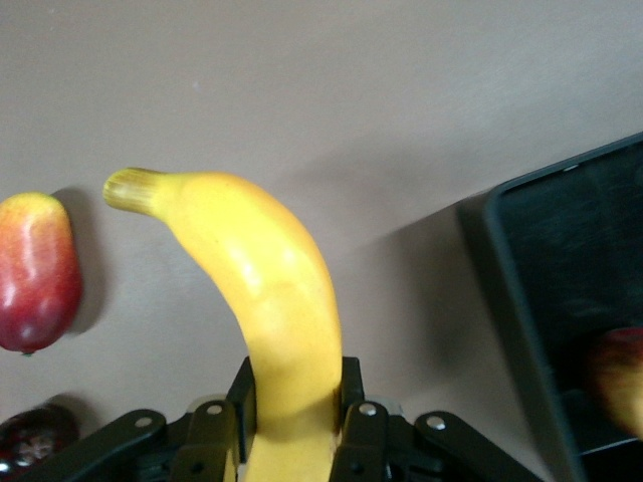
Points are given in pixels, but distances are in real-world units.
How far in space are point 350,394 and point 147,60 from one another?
294mm

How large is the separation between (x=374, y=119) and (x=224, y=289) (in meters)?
0.201

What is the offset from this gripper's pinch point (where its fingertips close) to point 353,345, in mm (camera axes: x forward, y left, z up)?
(145, -33, -18)

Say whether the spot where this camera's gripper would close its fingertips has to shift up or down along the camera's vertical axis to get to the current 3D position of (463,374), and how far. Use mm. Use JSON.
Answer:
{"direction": "down", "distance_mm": 39}

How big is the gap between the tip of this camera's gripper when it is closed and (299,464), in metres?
0.033

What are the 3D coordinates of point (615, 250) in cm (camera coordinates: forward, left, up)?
(28.4, -21.4, -0.4)

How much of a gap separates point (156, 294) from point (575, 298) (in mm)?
327

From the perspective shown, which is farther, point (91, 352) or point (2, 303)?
point (91, 352)

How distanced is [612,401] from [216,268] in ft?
0.879

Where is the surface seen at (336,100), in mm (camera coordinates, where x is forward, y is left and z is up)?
(290, -8, 108)

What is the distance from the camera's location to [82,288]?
12.69 inches

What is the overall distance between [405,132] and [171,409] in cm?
29.6

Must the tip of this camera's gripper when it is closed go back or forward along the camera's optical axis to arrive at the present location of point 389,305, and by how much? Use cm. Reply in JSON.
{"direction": "forward", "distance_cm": 14.0}

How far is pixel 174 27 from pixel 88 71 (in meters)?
0.077

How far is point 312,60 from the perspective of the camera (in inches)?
11.37

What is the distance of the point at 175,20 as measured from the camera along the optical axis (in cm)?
29.4

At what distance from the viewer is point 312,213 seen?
301mm

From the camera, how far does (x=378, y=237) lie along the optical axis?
0.981 ft

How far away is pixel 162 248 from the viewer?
1.028 ft

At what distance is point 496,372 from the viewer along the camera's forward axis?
30.3cm

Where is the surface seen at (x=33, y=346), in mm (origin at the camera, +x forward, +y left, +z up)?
(287, 216, -76)

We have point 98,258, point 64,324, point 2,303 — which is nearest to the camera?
point 2,303

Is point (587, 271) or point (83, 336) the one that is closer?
point (587, 271)

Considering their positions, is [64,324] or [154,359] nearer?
[64,324]

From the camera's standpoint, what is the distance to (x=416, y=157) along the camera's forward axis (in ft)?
0.953

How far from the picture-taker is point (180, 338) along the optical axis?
0.320 m

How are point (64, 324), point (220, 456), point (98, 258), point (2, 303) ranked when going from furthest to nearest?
point (98, 258), point (64, 324), point (2, 303), point (220, 456)
